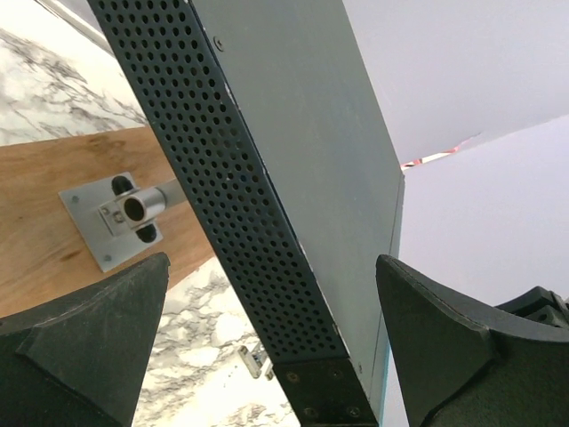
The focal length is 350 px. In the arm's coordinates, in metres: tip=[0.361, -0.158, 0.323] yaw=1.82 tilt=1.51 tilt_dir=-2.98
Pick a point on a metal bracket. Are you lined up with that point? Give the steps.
Metal bracket: at (92, 204)
Where the gripper would land if lowered straight down: (270, 262)
Gap right in the picture ~ 0.040 m, ignoring height (the point only appears left of the landing spot because of the viewpoint)
Gap up in the picture ~ 0.170 m
Picture right, in the arm's axes = (cos(yaw), sin(yaw)) = (cos(1.82), sin(1.82)) = (-0.247, 0.969)
Picture up, in the arm's axes = (-sin(yaw), cos(yaw)) = (-0.969, -0.247)
Move = gap right * picture right + gap up * picture up = 0.040 * (-0.247, 0.969) + 0.170 * (-0.969, -0.247) = (-0.175, -0.003) m
New position = tip + move = (0.361, -0.158) + (-0.175, -0.003) = (0.186, -0.161) m
Distance to move = sqrt((-0.175)**2 + (-0.003)**2) = 0.175 m
Lined up (within 0.02 m)? 0.175 >= 0.02, so no
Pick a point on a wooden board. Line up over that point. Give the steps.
Wooden board: at (46, 260)
Where the gripper would land if lowered straight down: (270, 262)
Gap right in the picture ~ 0.020 m, ignoring height (the point only appears left of the landing spot because of the viewpoint)
Gap up in the picture ~ 0.091 m
Picture right, in the arm's axes = (cos(yaw), sin(yaw)) = (cos(1.82), sin(1.82)) = (-0.247, 0.969)
Picture up, in the arm's axes = (-sin(yaw), cos(yaw)) = (-0.969, -0.247)
Move = gap right * picture right + gap up * picture up = 0.020 * (-0.247, 0.969) + 0.091 * (-0.969, -0.247) = (-0.093, -0.003) m
New position = tip + move = (0.361, -0.158) + (-0.093, -0.003) = (0.268, -0.161) m
Distance to move = sqrt((-0.093)**2 + (-0.003)**2) = 0.093 m
Lined up to begin with (within 0.02 m)? 0.093 >= 0.02, so no
